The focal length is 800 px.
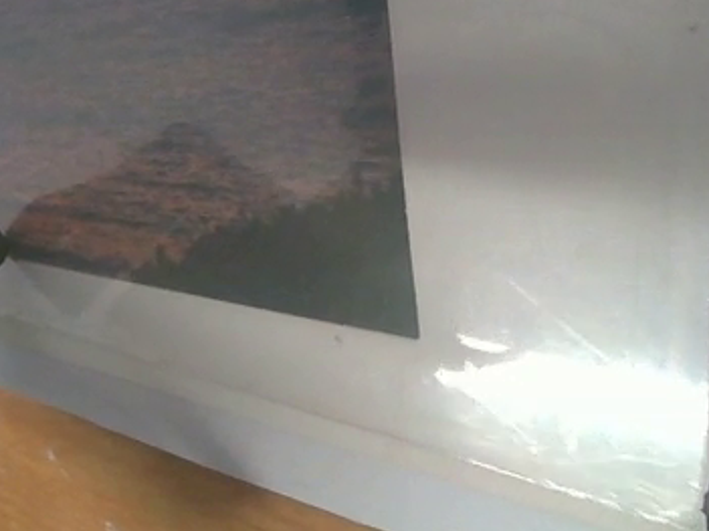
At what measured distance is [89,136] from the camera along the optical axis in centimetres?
16.1

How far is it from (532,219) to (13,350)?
162 mm

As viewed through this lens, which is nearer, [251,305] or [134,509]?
[251,305]

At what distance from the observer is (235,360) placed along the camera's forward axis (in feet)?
0.536

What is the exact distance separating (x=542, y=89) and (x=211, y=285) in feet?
0.265

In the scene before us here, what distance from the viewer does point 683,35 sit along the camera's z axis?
9.3 cm

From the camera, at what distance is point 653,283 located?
0.107 meters

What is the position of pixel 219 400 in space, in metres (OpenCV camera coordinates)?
(-0.029, 0.029, 0.172)

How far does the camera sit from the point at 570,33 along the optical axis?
100 millimetres

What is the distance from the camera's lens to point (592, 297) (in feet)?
0.369

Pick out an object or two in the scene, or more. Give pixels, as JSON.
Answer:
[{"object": "clear film", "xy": [564, 402]}]

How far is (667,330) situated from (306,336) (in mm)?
66

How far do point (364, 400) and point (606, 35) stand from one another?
7.8cm

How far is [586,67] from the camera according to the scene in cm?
10.1

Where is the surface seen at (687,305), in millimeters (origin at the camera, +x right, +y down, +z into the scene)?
(44, 5, 105)

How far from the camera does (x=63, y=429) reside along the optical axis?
0.217m

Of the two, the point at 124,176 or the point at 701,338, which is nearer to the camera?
the point at 701,338
